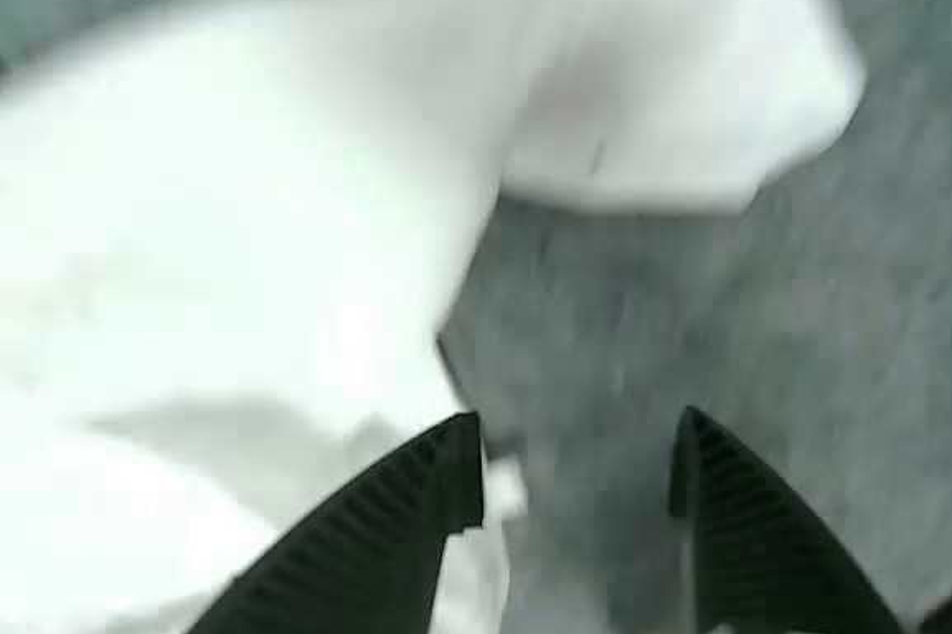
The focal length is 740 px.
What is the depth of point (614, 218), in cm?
22.8
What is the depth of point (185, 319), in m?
0.233
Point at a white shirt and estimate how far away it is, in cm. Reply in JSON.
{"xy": [248, 240], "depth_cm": 23.0}
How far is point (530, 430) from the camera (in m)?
0.243
